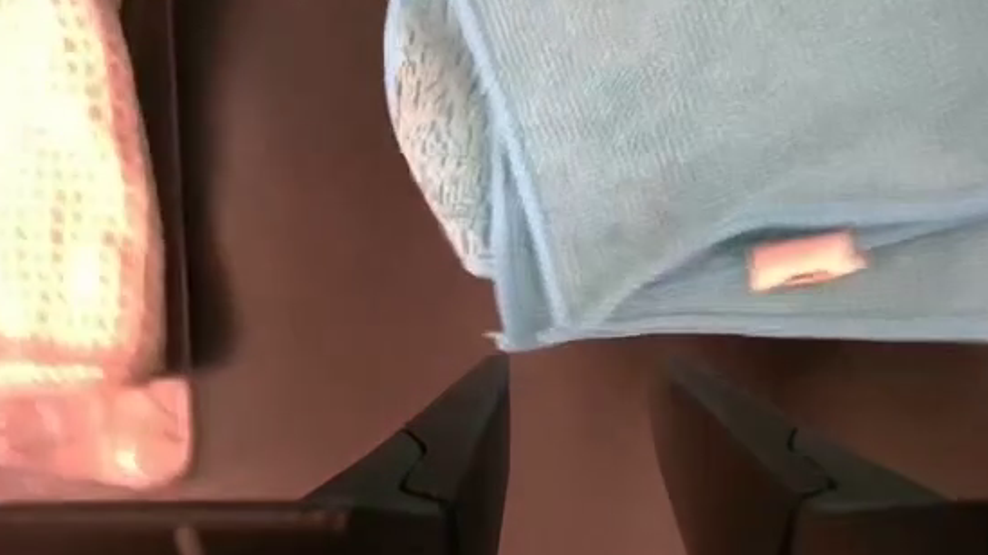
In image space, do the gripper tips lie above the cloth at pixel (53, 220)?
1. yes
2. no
2

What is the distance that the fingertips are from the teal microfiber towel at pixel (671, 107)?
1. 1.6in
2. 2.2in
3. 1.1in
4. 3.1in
4

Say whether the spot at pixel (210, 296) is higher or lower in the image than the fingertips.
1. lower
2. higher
2

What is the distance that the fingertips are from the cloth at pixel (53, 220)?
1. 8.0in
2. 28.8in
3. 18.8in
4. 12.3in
1

